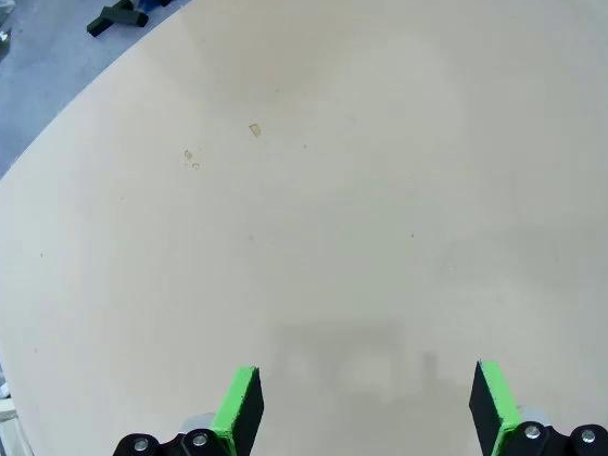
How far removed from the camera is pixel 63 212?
32.9 centimetres

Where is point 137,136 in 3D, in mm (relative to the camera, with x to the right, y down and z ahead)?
(-147, -82, 321)

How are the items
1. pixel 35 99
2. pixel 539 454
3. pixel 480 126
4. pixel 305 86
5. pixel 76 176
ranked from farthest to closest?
pixel 35 99 > pixel 76 176 > pixel 305 86 > pixel 480 126 > pixel 539 454

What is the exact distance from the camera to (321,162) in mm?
268

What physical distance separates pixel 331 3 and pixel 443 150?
0.164 m

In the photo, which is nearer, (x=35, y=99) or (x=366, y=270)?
(x=366, y=270)

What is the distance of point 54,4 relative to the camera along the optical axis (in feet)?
6.295

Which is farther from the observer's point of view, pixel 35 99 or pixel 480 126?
pixel 35 99

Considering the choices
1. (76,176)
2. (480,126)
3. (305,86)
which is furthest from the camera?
(76,176)

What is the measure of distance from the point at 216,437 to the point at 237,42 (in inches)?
12.30

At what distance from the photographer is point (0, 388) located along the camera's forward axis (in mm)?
1331

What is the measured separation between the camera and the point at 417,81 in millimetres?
262

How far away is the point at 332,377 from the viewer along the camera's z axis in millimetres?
235

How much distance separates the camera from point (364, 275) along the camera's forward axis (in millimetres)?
244

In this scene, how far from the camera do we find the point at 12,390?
309 mm

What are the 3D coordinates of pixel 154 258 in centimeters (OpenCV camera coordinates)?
(-11.6, 2.3, 28.9)

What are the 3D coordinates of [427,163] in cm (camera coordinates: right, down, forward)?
(8.1, -4.3, 24.8)

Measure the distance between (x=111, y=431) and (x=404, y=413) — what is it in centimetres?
23.6

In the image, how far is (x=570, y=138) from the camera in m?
0.224

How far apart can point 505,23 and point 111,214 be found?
36.2cm

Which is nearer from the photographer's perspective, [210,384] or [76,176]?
[210,384]

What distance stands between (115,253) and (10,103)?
2.309 meters

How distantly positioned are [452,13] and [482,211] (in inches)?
6.49
